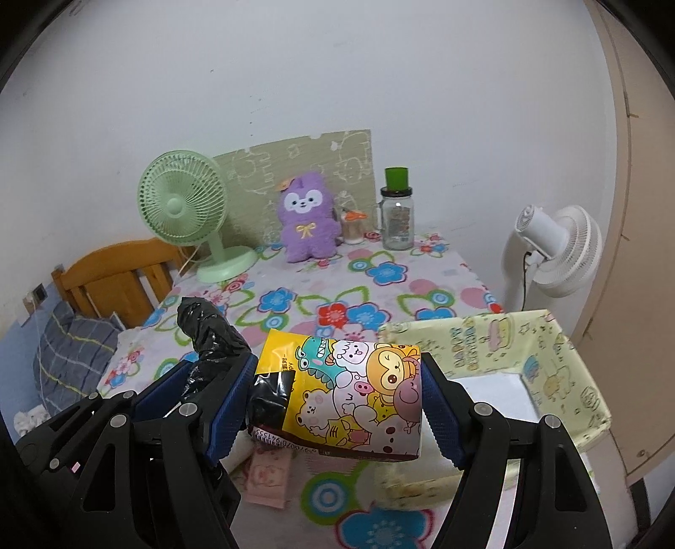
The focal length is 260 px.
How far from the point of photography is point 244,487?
0.651 feet

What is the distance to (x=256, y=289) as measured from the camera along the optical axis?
0.524 meters

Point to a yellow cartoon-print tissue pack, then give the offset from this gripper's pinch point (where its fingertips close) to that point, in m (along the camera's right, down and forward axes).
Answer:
(350, 393), offset (0.005, 0.003, -0.035)

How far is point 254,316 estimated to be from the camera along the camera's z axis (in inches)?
17.60

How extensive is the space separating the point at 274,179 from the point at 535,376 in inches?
27.21

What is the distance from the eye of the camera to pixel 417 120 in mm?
547

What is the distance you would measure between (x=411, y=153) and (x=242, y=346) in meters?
0.651

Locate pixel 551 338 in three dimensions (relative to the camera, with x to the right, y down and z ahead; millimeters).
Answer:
(222, 51, 196)

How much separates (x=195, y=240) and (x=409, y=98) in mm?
628

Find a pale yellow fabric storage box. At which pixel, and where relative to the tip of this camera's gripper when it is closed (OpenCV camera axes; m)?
(549, 351), offset (0.220, 0.027, 0.067)

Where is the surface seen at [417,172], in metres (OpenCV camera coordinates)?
(0.219, -0.314, 0.627)

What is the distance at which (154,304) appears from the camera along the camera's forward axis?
83.3 cm

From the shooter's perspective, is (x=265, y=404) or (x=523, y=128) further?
(x=523, y=128)

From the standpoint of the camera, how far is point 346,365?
10.3cm

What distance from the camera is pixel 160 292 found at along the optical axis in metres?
0.776

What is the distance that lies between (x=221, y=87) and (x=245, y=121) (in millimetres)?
133

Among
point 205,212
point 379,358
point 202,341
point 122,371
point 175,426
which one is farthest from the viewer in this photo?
point 205,212

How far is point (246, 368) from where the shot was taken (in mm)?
101

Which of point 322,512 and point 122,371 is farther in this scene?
point 122,371
